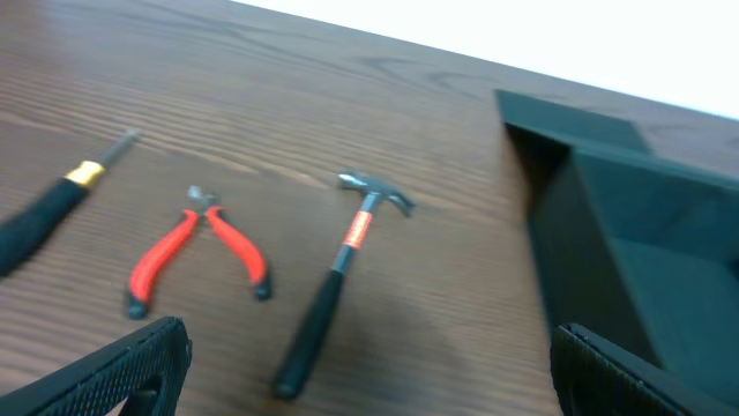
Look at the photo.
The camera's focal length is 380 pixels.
If the dark-handled screwdriver at column 27, row 230 should be pushed away from the hammer at column 378, row 191, do the fingers go on its right or left side in the camera image?
Answer: right
In a mirrored, selfie-style preview of this shot, which way from the dark-handled screwdriver at column 27, row 230 is the hammer at column 378, row 191: left or right?
Answer: left
